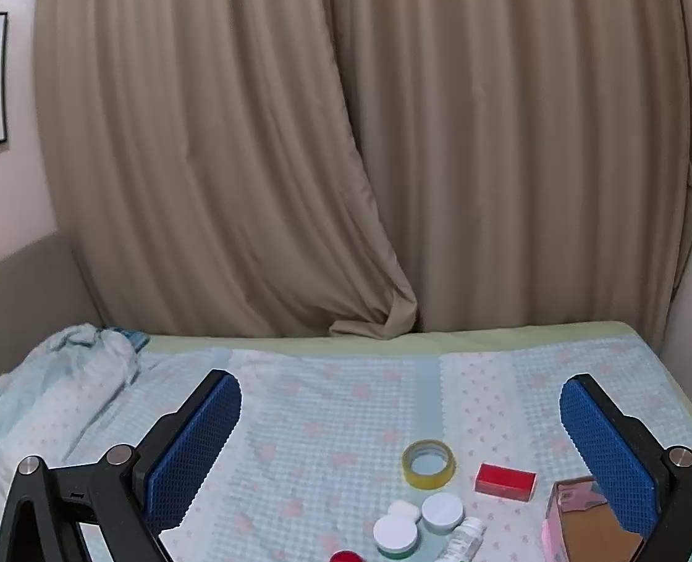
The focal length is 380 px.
What distance separates point 183,372 from the camera? Answer in a sentence.

The picture puts point 183,372 at a depth of 44.6 inches.

What is the Euclidean distance between point 183,372 and point 599,166? Answer in a sentence.

Measured point to point, point 183,372 and point 599,166 are 54.5 inches apart.

Depth check: which is nearer the camera, point 81,202 or point 219,94? Answer in a sentence.

Point 81,202 and point 219,94 differ in depth, and the closer of them is point 219,94.

So how far away from us is point 111,328 in this picture? Answer in a sentence.

Point 111,328 appears at a camera distance of 48.1 inches.

